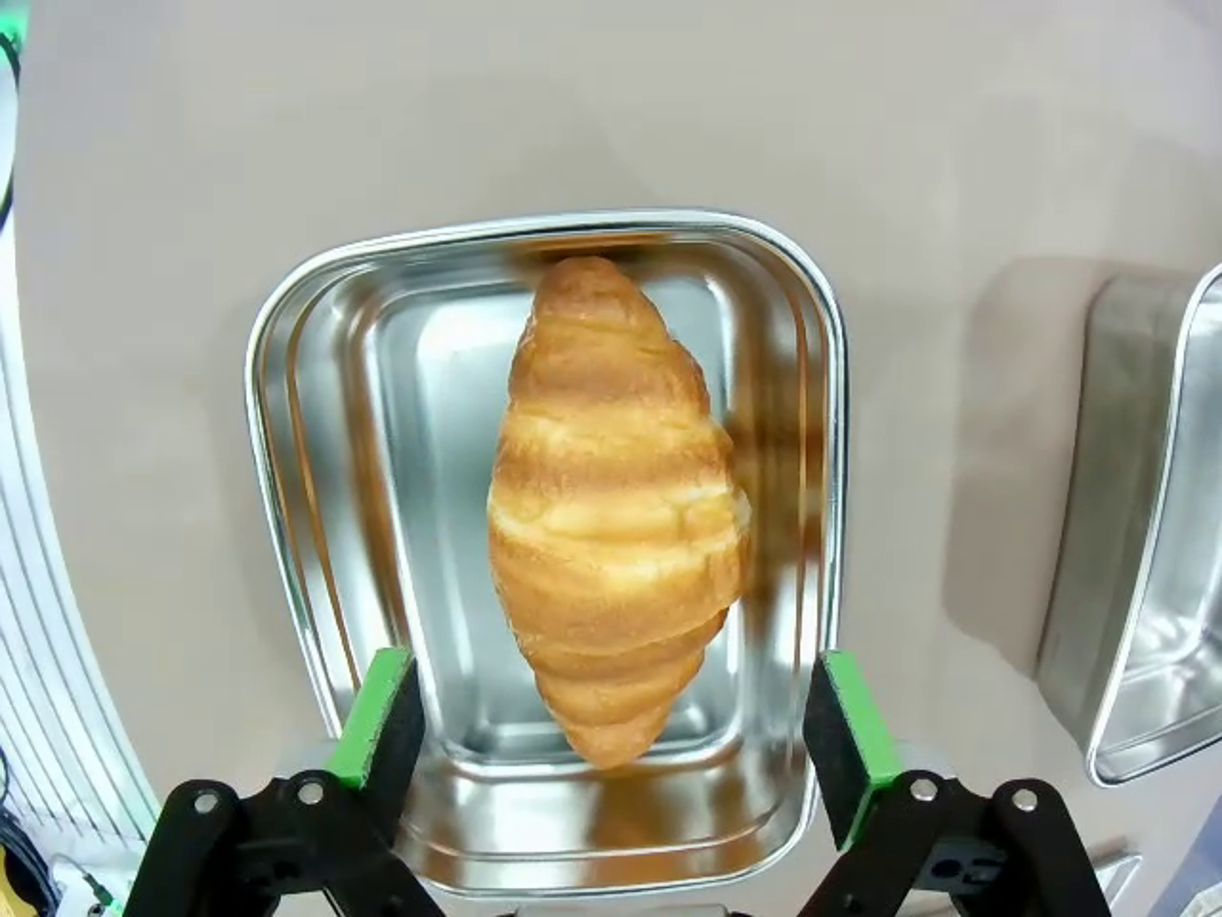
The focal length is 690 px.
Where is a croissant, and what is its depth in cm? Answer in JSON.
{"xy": [615, 509], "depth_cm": 15.1}
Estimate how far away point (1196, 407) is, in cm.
20.1
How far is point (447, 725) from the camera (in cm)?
21.8
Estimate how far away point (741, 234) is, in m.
0.13
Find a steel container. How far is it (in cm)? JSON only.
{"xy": [316, 572], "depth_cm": 15.6}
